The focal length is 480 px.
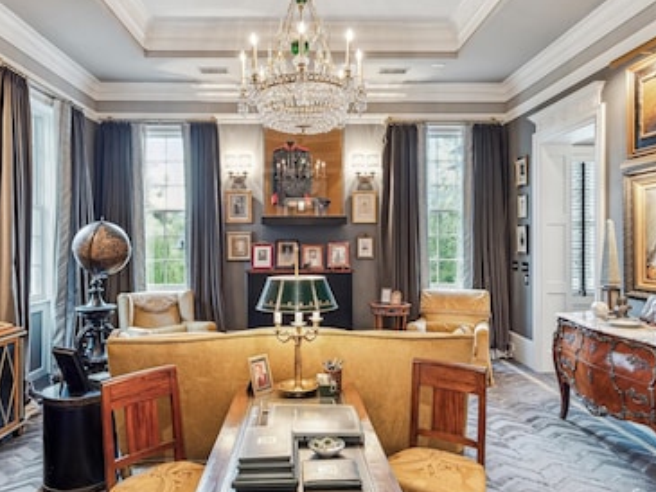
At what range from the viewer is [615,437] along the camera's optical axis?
3909mm

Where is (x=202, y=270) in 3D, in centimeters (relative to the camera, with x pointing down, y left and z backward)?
(32, 165, -608)

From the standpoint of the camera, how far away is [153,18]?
492cm

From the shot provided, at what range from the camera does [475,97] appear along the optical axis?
21.2ft

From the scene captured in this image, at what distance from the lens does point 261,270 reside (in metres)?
6.21

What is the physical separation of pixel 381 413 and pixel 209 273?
3702 mm

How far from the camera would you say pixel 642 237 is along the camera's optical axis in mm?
4033

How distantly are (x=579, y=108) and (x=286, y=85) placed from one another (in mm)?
3127

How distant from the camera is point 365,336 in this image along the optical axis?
301cm

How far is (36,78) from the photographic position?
4633mm

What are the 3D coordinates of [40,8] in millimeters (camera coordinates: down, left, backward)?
(-2045, 2483, -4014)

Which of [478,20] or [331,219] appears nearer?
[478,20]

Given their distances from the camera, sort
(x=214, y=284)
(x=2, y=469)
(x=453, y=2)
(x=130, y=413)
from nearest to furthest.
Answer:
(x=130, y=413) → (x=2, y=469) → (x=453, y=2) → (x=214, y=284)

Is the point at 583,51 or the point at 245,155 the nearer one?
the point at 583,51

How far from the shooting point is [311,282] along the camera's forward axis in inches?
100

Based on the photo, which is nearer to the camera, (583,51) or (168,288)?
(583,51)

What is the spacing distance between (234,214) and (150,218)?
1.15m

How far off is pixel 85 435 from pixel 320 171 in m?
4.30

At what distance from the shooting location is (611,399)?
3.42 m

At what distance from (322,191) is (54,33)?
3403 millimetres

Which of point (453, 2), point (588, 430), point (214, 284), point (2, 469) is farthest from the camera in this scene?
point (214, 284)

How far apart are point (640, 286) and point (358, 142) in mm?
3666

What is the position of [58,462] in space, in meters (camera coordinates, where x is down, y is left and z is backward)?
(1.35, 1.69, -2.85)
